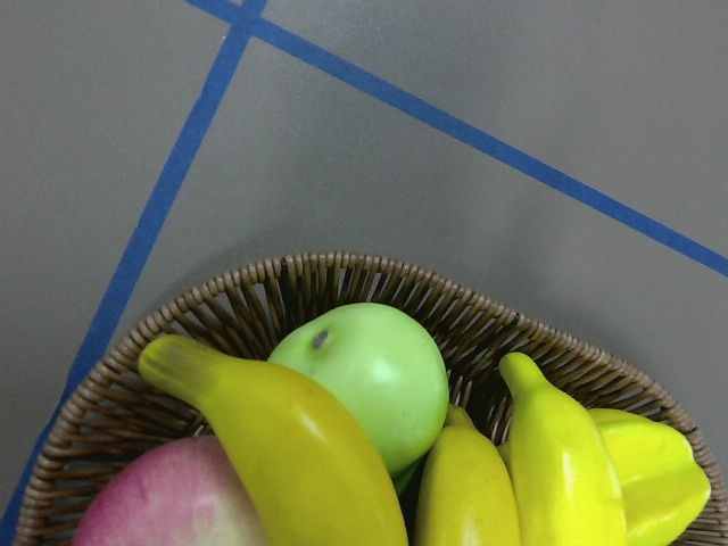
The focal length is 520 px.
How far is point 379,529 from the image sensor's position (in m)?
0.137

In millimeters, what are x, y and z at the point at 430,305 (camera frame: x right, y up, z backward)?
(29, -15, -226)

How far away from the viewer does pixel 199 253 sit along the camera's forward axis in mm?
240

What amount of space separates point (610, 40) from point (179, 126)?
0.771ft

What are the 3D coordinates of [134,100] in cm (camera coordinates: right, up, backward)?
(-10.3, 7.7, -23.6)

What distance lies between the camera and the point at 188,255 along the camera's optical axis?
0.239 meters

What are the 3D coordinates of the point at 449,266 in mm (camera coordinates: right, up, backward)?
(43, 2, -266)

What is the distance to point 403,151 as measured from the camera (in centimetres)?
26.2

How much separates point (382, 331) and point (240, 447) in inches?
2.70

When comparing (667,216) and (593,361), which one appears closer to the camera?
(593,361)

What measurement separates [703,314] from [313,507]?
0.265m

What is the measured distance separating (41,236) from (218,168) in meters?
0.081

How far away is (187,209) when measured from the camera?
239 millimetres

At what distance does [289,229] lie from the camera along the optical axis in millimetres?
249

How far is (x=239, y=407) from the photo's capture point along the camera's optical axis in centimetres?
14.7

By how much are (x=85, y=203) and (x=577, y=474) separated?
22.3 centimetres

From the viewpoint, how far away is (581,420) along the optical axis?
187mm

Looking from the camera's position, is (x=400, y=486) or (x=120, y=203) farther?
(x=120, y=203)

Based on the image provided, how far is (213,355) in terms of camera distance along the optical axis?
0.543ft

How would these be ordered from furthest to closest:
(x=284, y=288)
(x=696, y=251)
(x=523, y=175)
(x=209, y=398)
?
(x=696, y=251) > (x=523, y=175) > (x=284, y=288) > (x=209, y=398)

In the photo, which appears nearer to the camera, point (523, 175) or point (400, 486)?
point (400, 486)

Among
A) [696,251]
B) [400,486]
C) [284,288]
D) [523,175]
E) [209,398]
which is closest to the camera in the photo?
[209,398]

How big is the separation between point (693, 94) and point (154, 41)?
29.2 centimetres
